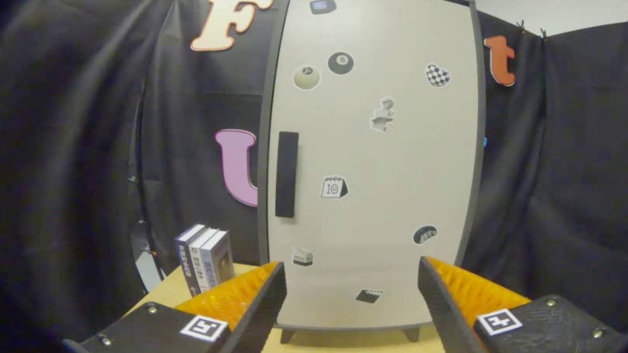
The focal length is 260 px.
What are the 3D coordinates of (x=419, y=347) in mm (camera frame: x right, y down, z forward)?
(250, 528, 488)

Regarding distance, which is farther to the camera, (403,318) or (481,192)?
(481,192)

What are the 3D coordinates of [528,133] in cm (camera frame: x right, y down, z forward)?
(95.7, -21.2, 85.0)

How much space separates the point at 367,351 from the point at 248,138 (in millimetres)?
831

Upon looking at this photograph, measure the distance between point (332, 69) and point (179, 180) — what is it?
771mm

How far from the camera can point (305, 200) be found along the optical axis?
433 mm

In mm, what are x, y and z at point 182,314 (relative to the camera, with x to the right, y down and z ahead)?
(-55, 63, 79)

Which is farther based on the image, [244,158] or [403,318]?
[244,158]

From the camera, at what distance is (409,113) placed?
39.5 centimetres

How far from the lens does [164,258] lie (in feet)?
3.088

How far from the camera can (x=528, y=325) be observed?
49 millimetres

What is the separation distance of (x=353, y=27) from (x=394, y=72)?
123mm

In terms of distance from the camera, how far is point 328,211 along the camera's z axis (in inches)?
17.03

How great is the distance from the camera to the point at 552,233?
2.564ft

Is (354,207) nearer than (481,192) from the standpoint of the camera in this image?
Yes

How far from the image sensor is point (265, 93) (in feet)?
1.341

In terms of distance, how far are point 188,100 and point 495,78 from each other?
49.70 inches

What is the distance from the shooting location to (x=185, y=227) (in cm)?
91.9

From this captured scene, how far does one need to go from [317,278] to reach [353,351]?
12.19 inches

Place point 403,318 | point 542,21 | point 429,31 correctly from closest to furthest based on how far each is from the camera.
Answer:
1. point 429,31
2. point 403,318
3. point 542,21

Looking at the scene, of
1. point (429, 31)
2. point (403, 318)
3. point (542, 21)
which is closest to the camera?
point (429, 31)

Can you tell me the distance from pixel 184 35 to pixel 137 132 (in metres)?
0.480

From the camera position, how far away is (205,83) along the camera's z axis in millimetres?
841
